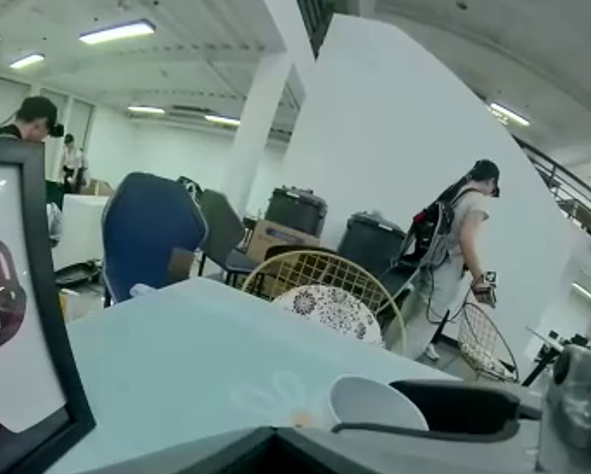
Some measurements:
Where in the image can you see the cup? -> (381, 403)
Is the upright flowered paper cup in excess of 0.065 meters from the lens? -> I can't find the upright flowered paper cup in this picture.
